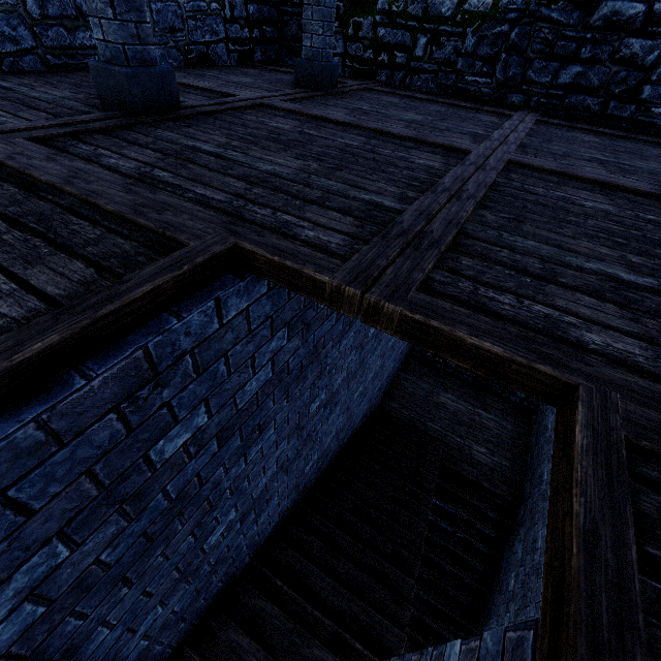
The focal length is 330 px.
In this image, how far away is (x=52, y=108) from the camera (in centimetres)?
308

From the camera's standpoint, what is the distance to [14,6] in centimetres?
405

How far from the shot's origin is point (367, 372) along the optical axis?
5.71 meters

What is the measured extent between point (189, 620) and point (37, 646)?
198cm

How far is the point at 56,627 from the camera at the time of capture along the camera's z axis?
1.47 metres

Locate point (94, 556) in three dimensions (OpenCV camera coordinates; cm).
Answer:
(-107, 102, 150)

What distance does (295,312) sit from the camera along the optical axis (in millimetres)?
2291

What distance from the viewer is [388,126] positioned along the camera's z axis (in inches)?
149

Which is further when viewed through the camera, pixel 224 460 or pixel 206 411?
pixel 224 460

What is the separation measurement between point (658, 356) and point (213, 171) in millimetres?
2635

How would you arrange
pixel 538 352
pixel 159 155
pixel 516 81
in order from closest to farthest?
pixel 538 352
pixel 159 155
pixel 516 81

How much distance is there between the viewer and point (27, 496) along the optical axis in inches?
42.9

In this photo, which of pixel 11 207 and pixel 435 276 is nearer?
pixel 435 276

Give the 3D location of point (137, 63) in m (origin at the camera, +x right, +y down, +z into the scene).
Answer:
(-1.75, -2.42, 2.99)

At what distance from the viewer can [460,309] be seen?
1.34 meters

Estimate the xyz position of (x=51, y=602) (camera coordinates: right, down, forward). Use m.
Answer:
(-1.17, 1.14, 1.38)

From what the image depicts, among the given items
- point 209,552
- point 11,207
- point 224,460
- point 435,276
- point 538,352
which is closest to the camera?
point 538,352

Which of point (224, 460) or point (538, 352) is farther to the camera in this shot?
point (224, 460)

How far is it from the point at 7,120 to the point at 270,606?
16.8 feet

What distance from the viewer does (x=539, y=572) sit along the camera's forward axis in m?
5.82

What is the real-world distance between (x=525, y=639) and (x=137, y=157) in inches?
127

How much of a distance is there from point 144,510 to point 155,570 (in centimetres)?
68

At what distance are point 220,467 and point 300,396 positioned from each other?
1.02 m
